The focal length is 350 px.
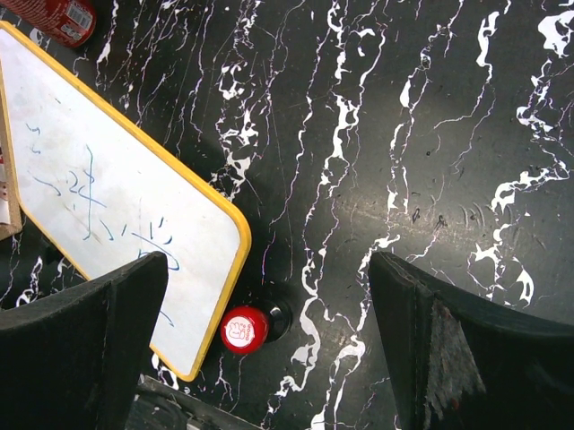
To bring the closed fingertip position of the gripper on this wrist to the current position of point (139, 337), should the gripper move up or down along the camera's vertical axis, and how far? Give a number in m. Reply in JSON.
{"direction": "down", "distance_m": 0.023}

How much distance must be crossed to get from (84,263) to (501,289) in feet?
1.289

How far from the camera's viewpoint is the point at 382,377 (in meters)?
0.305

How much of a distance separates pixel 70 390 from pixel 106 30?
0.492 m

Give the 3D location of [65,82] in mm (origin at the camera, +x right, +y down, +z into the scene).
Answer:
(-168, -102, 263)

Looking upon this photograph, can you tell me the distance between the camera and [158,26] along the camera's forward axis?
41.9 centimetres

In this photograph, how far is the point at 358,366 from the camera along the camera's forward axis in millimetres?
312

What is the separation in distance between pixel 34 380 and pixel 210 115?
0.351 m

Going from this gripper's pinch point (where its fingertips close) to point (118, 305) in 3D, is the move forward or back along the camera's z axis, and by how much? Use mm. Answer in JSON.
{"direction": "back", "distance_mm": 49}

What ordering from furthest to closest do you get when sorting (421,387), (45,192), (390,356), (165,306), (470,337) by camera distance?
(45,192)
(165,306)
(390,356)
(421,387)
(470,337)

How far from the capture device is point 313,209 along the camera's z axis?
0.340 m

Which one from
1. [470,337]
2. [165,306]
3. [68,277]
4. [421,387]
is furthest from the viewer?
[68,277]

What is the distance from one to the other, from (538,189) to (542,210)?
0.018m

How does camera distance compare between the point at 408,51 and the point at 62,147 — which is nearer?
the point at 62,147

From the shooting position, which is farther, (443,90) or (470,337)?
(443,90)

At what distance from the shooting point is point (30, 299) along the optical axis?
0.425 metres

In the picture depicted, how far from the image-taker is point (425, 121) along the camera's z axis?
320 mm

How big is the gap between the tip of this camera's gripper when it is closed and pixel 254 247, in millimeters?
205

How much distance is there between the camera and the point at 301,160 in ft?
1.145

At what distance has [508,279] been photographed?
11.29 inches

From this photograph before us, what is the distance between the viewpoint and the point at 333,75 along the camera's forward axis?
0.350m

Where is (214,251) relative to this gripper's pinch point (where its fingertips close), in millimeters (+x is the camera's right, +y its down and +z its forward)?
(-40, 5, 84)

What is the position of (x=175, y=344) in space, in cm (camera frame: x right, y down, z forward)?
(-10.0, 11.2, 31.3)

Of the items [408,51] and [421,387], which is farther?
[408,51]

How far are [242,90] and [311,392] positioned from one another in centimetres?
31.0

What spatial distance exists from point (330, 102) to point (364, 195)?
10.0 cm

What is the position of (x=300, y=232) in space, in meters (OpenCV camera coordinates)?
(0.012, 0.014, 0.341)
